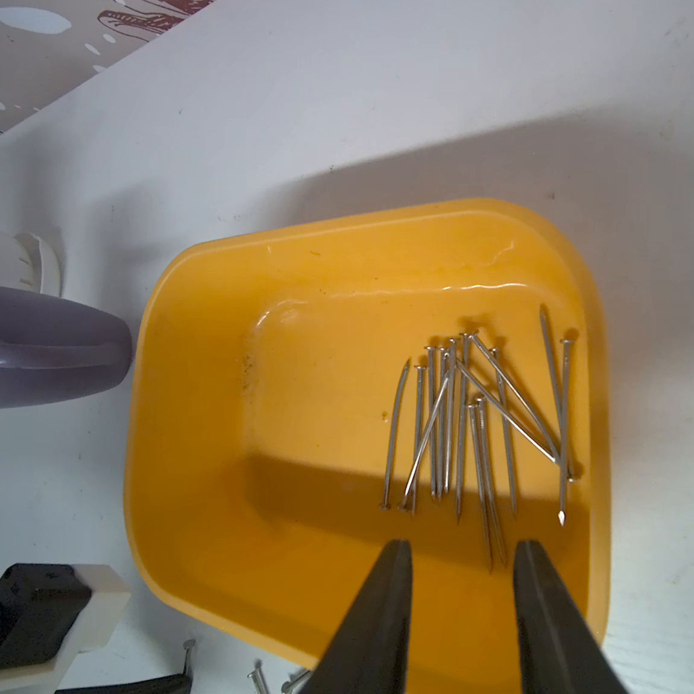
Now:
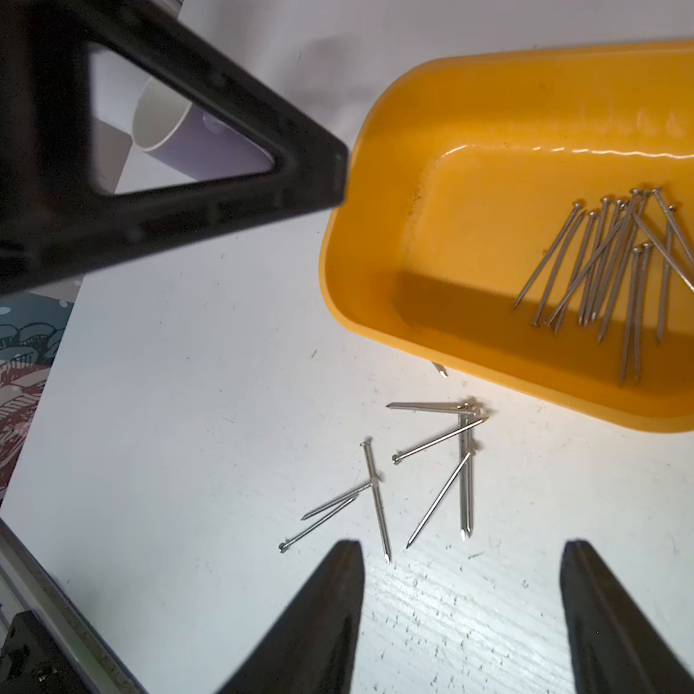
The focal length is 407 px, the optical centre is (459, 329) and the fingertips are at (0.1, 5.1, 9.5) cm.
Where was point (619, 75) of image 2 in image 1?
[381, 237]
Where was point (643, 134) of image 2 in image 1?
[447, 269]
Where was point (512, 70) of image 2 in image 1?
[275, 245]
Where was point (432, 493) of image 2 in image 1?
out of view
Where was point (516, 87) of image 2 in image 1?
[291, 255]
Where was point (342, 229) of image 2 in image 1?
[148, 455]
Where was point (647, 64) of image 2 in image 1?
[401, 227]
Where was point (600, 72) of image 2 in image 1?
[361, 238]
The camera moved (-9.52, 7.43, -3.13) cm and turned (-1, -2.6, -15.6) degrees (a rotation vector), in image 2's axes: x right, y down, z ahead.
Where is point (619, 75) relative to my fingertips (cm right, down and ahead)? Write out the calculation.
Match in image 1: (381, 237)
Lens distortion: small
With the camera's turn undone = (381, 237) rotated by (1, 2.6, 15.6) degrees = (428, 215)
Parallax in x = 428 - 619 = -191 px
Pixels from centre = 428 - 459 = -31 px
Depth = (focal length · move right - pixels from centre · move ahead) / parallax = (407 · (-9.52) - (-31) · (-3.13)) / (-191) = (-3874.64 - 97.03) / (-191) = -3971.67 / (-191) = 20.8 cm
Right of the camera ≈ 8.2 cm
Down from the camera ≈ -12.1 cm
From the fingertips = (right, down, depth) - fingertips = (8.2, -12.1, 20.8) - (0.1, 5.1, 9.5) = (8.1, -17.2, 11.3) cm
Is that point where the fingertips would close? no
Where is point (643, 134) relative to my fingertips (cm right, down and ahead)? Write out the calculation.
Match in image 1: (447, 269)
Lens distortion: small
With the camera's turn undone = (447, 269) rotated by (1, 2.6, 15.6) degrees = (483, 263)
Parallax in x = 483 - 643 = -160 px
Pixels from centre = 483 - 459 = 24 px
Depth = (focal length · move right - pixels from centre · move ahead) / parallax = (407 · (-9.52) - 24 · (-3.13)) / (-160) = (-3874.64 - (-75.12)) / (-160) = -3799.52 / (-160) = 23.7 cm
Right of the camera ≈ 10.7 cm
Down from the camera ≈ -10.6 cm
From the fingertips = (right, down, depth) - fingertips = (10.7, -10.6, 23.7) - (0.1, 5.1, 9.5) = (10.6, -15.7, 14.2) cm
Is that point where the fingertips would close? no
